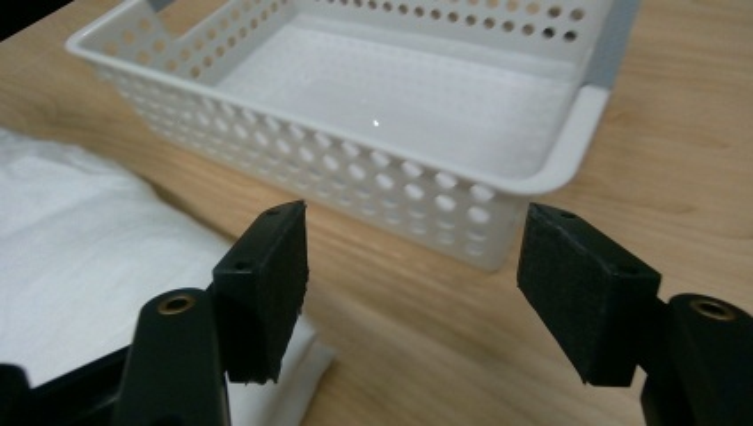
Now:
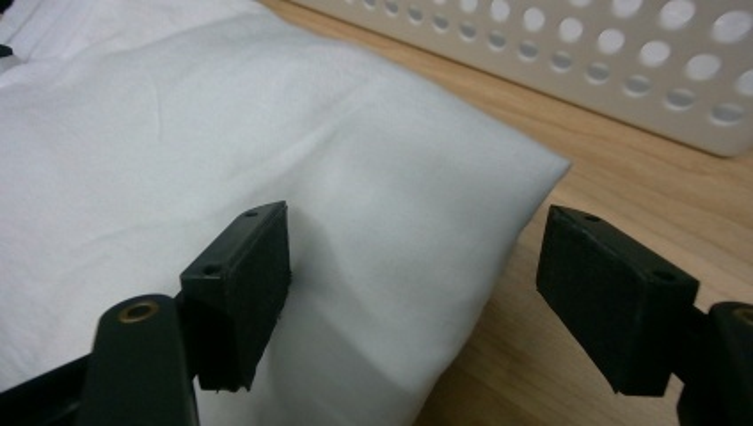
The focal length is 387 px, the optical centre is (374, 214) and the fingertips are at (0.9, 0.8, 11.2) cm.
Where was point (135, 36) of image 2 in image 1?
[2, 223]
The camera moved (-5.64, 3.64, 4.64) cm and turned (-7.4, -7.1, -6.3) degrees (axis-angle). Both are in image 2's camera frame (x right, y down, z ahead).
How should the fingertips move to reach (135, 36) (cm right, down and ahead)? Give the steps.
In image 1: (2, 223)
Lens distortion: small
Corrected for the turn = (2, 223) rotated by (7.4, 7.1, 6.3) degrees = (85, 140)
Shift in y = 140 - 36 = 104 px
Pixels from centre = 140 - 214 = -74 px
Depth = (focal length * move down - pixels from centre * move ahead) / shift = (387 * 3.64 - (-74) * 4.64) / 104 = (1408.68 - (-343.36)) / 104 = 1752.04 / 104 = 16.8 cm
Right of the camera = (x - centre x) * depth / focal length = (135 - 374) * 16.8 / 387 = -10.4 cm
Down from the camera = (y - centre y) * depth / focal length = (36 - 214) * 16.8 / 387 = -7.7 cm
From the fingertips = (right, down, depth) - fingertips = (-10.4, -7.7, 16.8) - (0.9, 0.8, 11.2) = (-11.3, -8.5, 5.6) cm
Is that point where the fingertips would close? no
